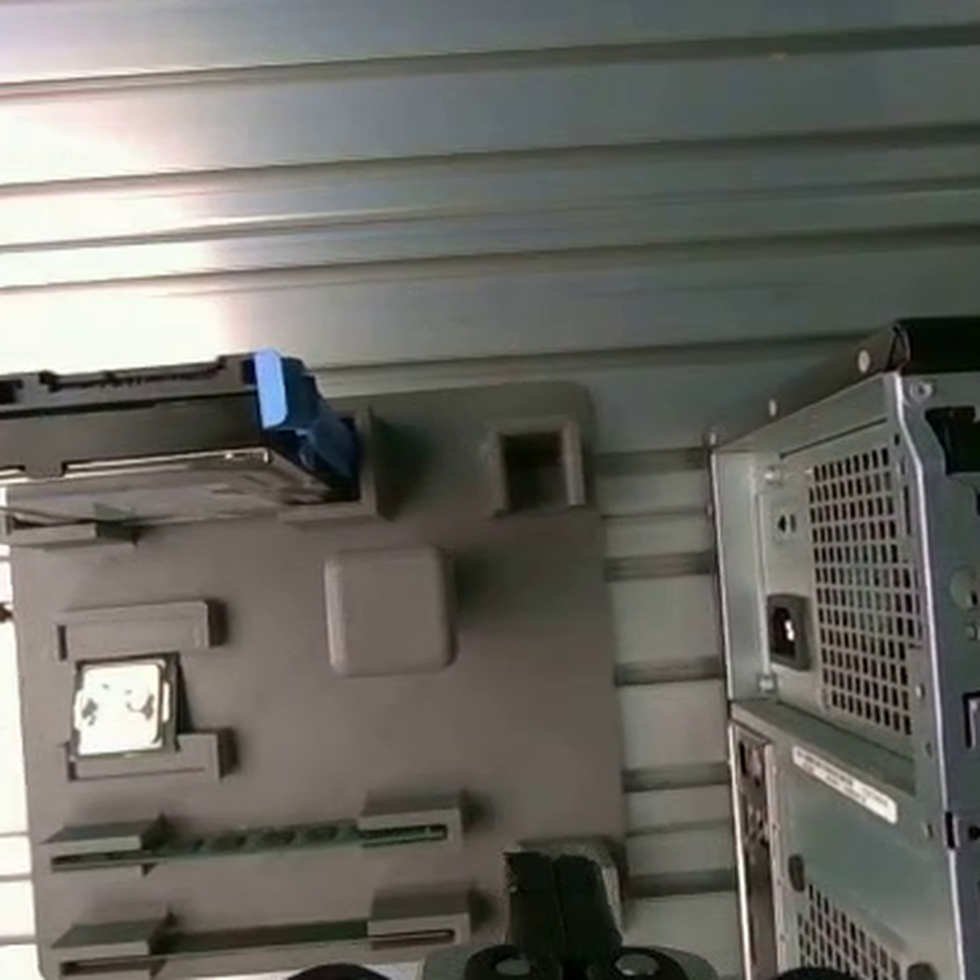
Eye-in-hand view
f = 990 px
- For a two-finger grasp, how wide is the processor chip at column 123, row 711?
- Somewhere near 0.036 metres.
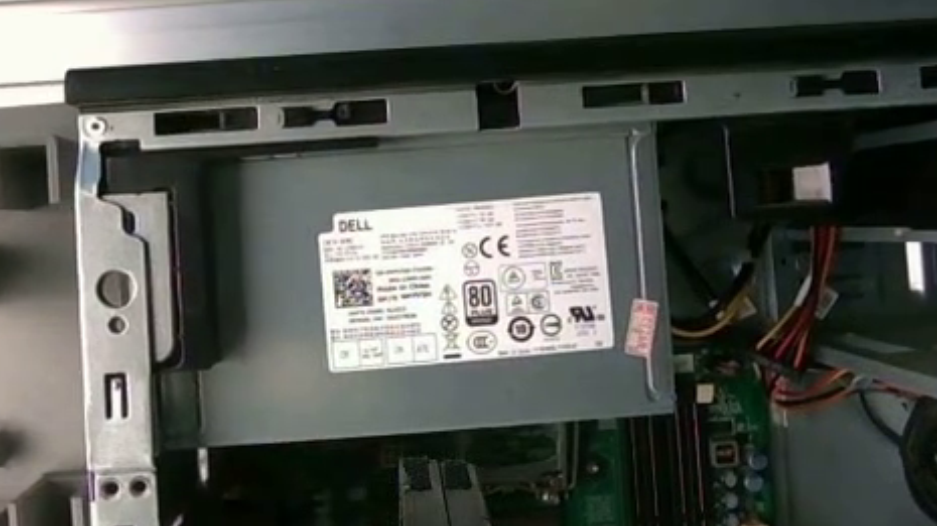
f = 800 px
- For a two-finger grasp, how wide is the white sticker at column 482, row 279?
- Somewhere near 0.043 metres.
